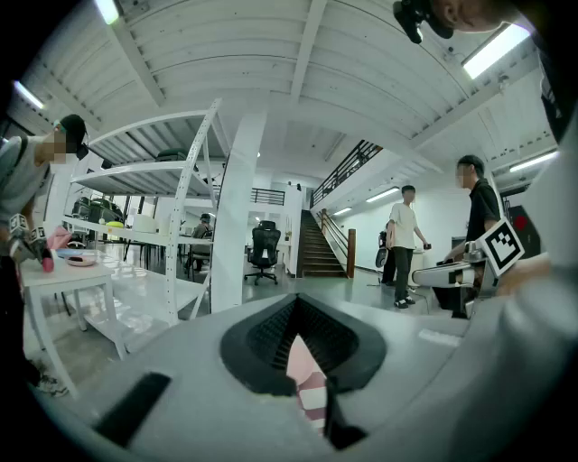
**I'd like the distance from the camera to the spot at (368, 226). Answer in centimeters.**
446.0 cm.

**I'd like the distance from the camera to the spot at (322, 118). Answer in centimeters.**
143.3 cm.

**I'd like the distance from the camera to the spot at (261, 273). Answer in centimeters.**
249.4 cm.

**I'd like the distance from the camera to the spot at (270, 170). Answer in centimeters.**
752.6 cm.

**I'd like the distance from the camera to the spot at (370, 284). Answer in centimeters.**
261.2 cm.

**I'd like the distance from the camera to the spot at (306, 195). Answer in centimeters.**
803.5 cm.

